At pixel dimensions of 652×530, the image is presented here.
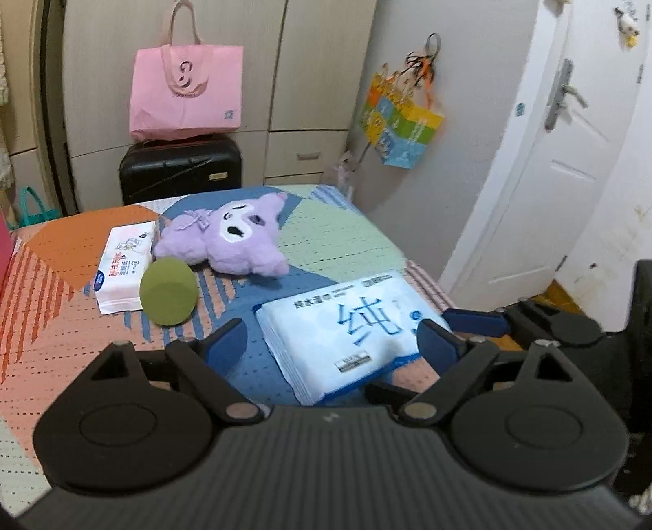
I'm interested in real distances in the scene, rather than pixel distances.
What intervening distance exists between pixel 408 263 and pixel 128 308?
0.247 metres

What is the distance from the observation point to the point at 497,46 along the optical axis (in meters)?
0.531

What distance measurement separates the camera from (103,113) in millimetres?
645

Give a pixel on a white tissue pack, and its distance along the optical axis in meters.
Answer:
(122,265), 0.184 meters

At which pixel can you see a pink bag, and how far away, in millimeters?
(186, 94), 664 millimeters

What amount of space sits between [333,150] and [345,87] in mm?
270

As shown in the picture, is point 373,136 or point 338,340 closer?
point 338,340

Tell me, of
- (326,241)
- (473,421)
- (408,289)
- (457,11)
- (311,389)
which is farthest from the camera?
(457,11)

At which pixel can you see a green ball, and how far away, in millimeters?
(169,292), 168 millimeters

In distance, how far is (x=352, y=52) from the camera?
937 millimetres

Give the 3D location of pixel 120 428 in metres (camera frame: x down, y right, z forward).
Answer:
(0.038, -0.045, 0.045)

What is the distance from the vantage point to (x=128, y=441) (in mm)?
43

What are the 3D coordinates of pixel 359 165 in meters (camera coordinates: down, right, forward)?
(-0.337, 0.119, 1.159)

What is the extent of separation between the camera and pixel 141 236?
214 millimetres

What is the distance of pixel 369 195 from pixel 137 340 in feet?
3.422

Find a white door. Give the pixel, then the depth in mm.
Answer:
(562,162), 728 mm

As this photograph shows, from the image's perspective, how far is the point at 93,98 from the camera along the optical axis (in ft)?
1.963

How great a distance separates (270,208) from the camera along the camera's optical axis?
254 mm

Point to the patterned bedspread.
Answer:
(61,347)

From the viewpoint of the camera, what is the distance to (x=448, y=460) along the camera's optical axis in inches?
1.71

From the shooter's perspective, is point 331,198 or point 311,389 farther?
point 331,198

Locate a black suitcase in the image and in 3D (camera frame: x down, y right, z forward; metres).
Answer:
[179,167], at (-0.216, -0.385, 0.694)

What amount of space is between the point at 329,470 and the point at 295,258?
22.2 cm
